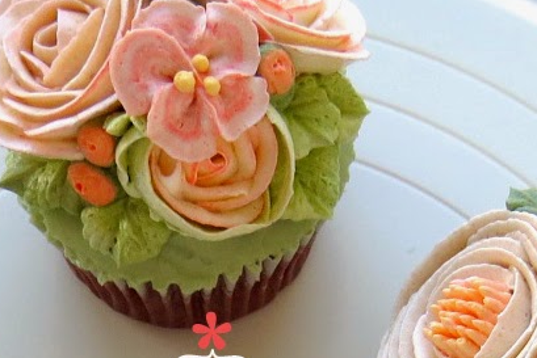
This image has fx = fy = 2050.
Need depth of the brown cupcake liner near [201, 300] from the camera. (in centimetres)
Somewhere near 45.8 centimetres.
